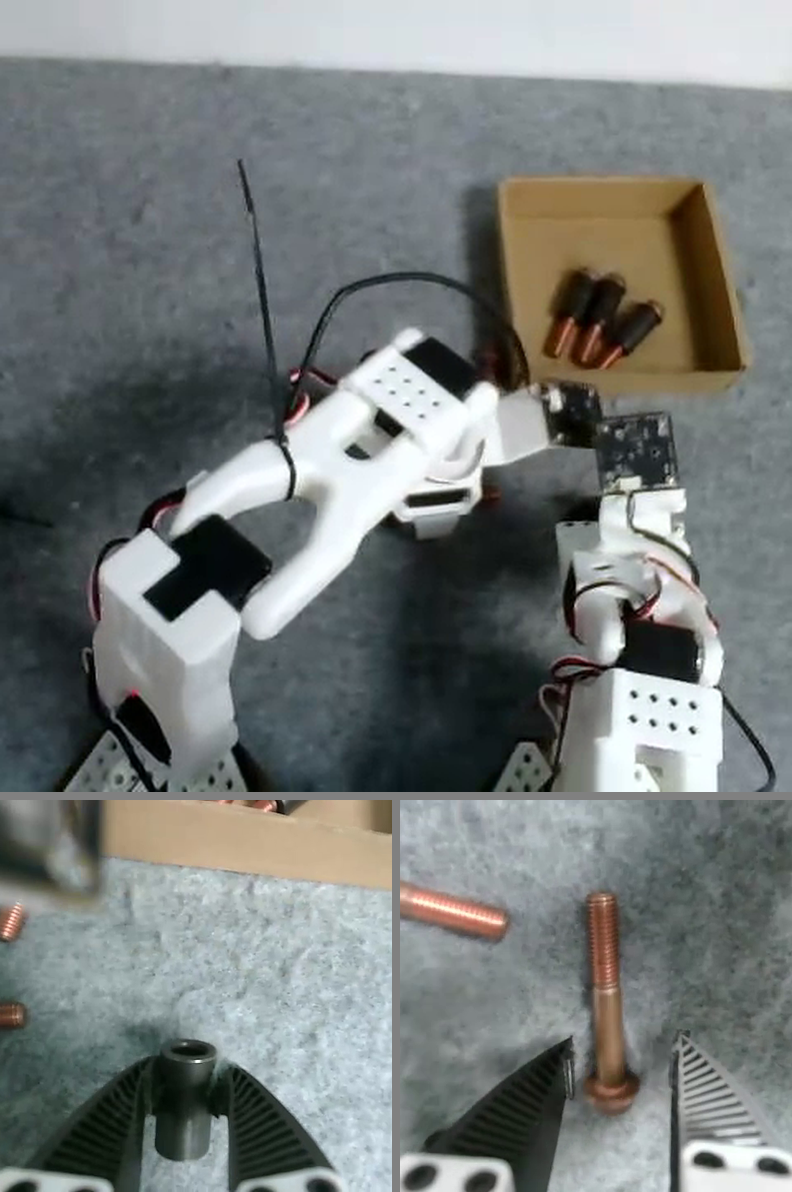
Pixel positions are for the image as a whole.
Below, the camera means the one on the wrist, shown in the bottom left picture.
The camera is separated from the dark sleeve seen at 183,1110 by 113 millimetres.
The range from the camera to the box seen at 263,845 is 146 millimetres.
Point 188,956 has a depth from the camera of 151 millimetres.
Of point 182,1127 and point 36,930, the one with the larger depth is point 36,930.
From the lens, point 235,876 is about 166 millimetres away.
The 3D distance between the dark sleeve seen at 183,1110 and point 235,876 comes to 106 millimetres.
